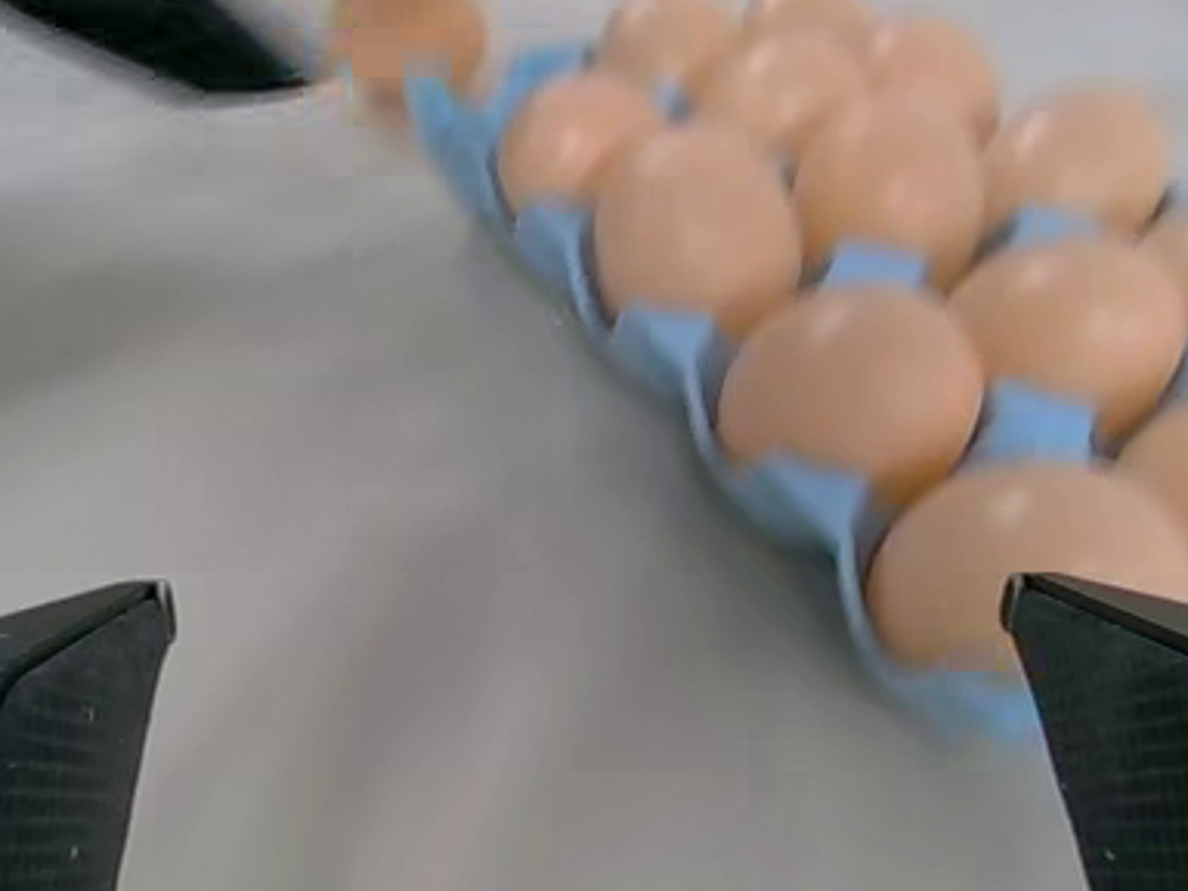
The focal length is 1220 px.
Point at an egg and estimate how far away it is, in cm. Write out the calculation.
Position in the image: (938, 601)
Opposite edges: (875, 620), (1157, 501)
Span in the image = sqrt((1157 - 875)^2 + (620 - 501)^2) = 306 px
Actual span ≈ 4.7 cm
Distance from the camera = focal length * actual span / span in the image = 1220 * 4.7 / 306 = 18.7 cm
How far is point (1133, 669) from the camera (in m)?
0.09
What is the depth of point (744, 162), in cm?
24.6
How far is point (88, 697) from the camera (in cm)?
8.5
